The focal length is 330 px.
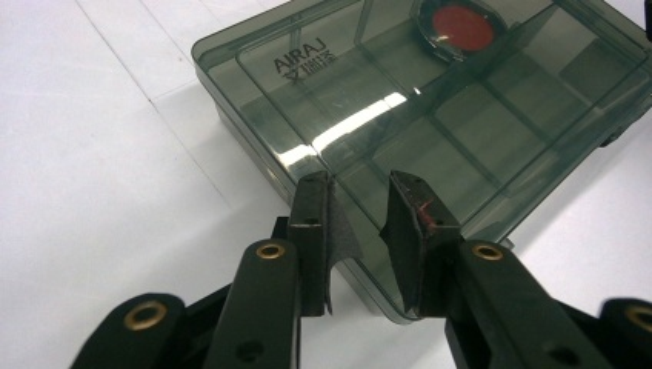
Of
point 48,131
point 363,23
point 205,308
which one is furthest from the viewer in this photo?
point 363,23

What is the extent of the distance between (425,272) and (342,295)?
7.2cm

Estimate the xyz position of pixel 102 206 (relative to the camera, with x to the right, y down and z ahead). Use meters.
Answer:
(-0.099, 0.010, 0.147)

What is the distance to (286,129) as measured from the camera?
0.407 ft

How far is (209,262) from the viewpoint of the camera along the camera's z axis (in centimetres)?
14.3

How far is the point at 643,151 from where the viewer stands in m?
0.20

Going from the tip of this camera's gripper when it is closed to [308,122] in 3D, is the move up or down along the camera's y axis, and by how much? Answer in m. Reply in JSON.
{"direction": "up", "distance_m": 0.039}

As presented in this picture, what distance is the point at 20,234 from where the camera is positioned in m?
0.14

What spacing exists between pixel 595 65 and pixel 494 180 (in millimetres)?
94

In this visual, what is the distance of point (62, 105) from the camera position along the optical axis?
0.544 ft

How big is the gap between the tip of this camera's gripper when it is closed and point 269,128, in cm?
4.3

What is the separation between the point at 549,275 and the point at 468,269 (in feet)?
0.41

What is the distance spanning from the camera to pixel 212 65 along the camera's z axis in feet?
0.43

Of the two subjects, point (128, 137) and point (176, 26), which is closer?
point (128, 137)

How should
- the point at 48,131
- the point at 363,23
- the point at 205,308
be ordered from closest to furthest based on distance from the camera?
the point at 205,308 → the point at 48,131 → the point at 363,23

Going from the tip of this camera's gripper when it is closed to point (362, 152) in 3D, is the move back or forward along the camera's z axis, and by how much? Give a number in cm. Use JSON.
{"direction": "forward", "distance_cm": 6.0}

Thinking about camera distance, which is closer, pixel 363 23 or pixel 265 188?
pixel 265 188

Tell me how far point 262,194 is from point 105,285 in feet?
0.24

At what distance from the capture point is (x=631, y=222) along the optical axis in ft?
0.58

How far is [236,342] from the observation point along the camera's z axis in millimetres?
50

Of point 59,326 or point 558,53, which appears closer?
point 59,326

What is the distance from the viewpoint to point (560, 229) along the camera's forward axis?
0.17 metres

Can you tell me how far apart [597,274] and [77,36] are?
302 mm

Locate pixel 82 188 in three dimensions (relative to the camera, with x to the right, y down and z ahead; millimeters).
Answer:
(-110, 2, 150)

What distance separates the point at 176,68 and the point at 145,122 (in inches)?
1.48

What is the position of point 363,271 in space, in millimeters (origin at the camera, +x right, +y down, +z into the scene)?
(10, 23, 88)

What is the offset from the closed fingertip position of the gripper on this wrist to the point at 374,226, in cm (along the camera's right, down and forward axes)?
(1.2, 1.3, 4.1)
